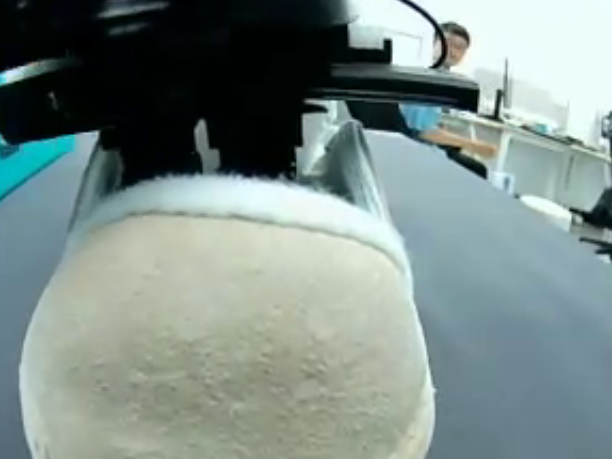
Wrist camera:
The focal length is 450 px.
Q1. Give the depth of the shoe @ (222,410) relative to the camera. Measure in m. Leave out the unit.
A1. 0.04

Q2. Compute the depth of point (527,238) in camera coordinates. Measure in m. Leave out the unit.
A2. 0.44

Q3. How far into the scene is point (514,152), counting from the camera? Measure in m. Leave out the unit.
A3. 3.44

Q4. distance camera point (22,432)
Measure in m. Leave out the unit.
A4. 0.14

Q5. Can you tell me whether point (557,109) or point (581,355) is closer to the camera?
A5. point (581,355)

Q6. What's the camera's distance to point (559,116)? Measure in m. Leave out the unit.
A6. 3.48

